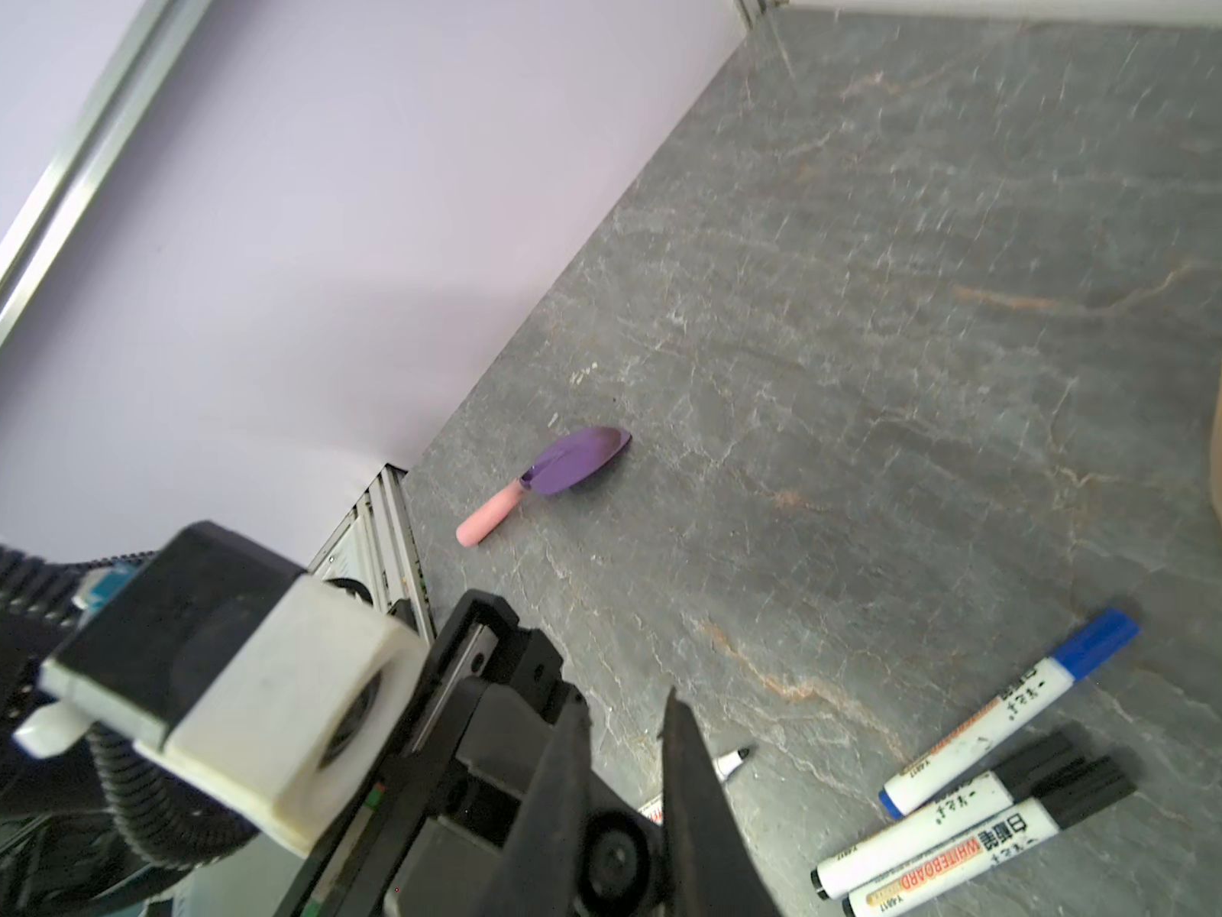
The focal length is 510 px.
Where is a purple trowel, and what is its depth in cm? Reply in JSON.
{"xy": [580, 453], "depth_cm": 46.9}
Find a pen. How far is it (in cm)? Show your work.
Pixel: (1110, 632)
Opposite edges: (886, 808), (1127, 617)
Apparent size = sqrt((1127 - 886)**2 + (808 - 617)**2) = 308 px
Physical size ~ 13.6 cm
Distance = focal length * physical size / apparent size = 510 * 13.6 / 308 = 22.5 cm
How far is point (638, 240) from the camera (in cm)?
56.7
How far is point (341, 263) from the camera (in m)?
0.554
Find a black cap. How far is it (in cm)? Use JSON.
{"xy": [1094, 785], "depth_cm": 21.5}
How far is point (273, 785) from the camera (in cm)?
7.6
